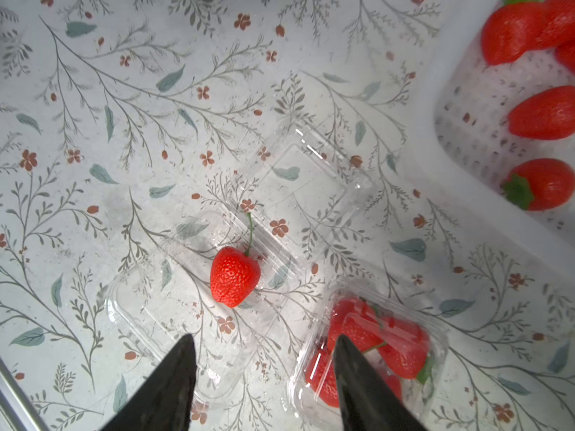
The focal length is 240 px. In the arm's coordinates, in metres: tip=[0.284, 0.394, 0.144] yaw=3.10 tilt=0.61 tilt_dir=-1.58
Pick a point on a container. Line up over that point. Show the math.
Container: pixel (348, 291)
Spot straight below the gripper: (272, 292)
Gap right in the image ≈ 0.070 m
Gap up in the image ≈ 0.002 m
Image right, in the arm's axes = (cos(yaw), sin(yaw)) = (cos(3.10), sin(3.10)) = (-0.999, 0.042)
Image up, in the arm's axes = (-sin(yaw), cos(yaw)) = (-0.042, -0.999)
Move = gap right × image right + gap up × image up = 0.070 × (-0.999, 0.042) + 0.002 × (-0.042, -0.999) = (-0.070, 0.001) m
New position = tip + move = (0.284, 0.394) + (-0.070, 0.001) = (0.214, 0.395) m
Length of the move = √((-0.070)² + 0.001²) = 0.070 m
Lined up before moving (within 0.02 m)? 0.070 ≥ 0.02, so no
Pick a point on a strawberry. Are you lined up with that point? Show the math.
Strawberry: pixel (540, 184)
Spot straight below the gripper: (272, 292)
Gap right in the image ≈ 0.212 m
Gap up in the image ≈ 0.085 m
Image right, in the arm's axes = (cos(yaw), sin(yaw)) = (cos(3.10), sin(3.10)) = (-0.999, 0.042)
Image up, in the arm's axes = (-sin(yaw), cos(yaw)) = (-0.042, -0.999)
Move = gap right × image right + gap up × image up = 0.212 × (-0.999, 0.042) + 0.085 × (-0.042, -0.999) = (-0.215, -0.076) m
New position = tip + move = (0.284, 0.394) + (-0.215, -0.076) = (0.069, 0.318) m
Length of the move = √((-0.215)² + (-0.076)²) = 0.228 m
Lined up (within 0.02 m)? 0.228 ≥ 0.02, so no
